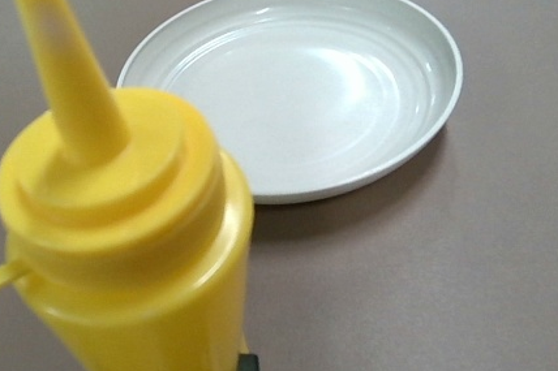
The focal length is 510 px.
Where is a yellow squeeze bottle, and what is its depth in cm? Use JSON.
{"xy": [124, 206], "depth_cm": 6.3}
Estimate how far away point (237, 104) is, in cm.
30.9
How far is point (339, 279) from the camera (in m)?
0.229
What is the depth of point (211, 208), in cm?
6.9
